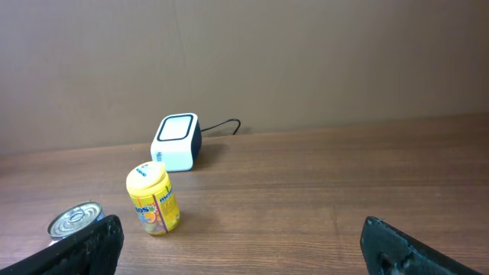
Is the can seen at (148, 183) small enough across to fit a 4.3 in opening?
Yes
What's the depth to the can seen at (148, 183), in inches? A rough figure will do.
13
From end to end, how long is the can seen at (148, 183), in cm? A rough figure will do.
10
